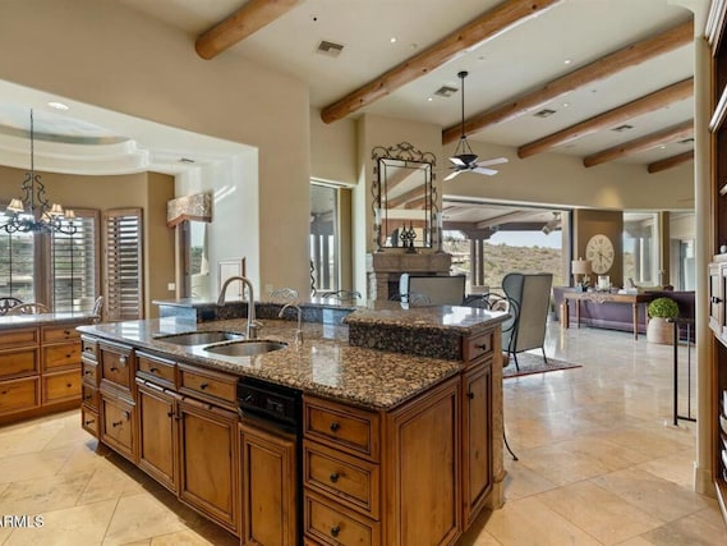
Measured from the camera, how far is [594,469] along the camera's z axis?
2.68m

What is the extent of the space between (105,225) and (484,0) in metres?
5.85

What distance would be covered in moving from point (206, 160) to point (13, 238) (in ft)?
9.81

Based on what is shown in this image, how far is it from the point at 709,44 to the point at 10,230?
692cm

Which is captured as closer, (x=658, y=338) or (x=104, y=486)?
(x=104, y=486)

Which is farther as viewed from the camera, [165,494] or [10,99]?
[10,99]

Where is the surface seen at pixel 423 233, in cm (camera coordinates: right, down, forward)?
(103, -68, 706)

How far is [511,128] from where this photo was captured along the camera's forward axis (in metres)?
7.56

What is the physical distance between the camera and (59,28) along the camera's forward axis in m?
3.26

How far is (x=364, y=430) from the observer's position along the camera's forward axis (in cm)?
141

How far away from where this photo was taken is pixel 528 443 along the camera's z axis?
122 inches

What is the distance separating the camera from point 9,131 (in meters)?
5.19

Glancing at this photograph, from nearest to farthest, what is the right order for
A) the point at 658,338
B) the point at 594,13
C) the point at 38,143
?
the point at 594,13
the point at 38,143
the point at 658,338

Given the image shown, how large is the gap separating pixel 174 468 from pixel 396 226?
17.2ft

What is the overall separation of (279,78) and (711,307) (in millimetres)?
4720

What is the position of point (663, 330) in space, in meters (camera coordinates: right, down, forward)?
(4.97, 0.95, 6.86)

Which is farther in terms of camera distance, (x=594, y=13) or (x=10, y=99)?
(x=594, y=13)

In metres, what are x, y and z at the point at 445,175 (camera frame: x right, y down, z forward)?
(1.49, -1.78, 7.55)

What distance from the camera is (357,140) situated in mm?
6851

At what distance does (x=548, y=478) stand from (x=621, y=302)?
6.63 m

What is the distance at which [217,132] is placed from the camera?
4.34 meters

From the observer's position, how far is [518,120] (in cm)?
719

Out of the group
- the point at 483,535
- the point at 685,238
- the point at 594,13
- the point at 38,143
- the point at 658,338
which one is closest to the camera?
the point at 483,535
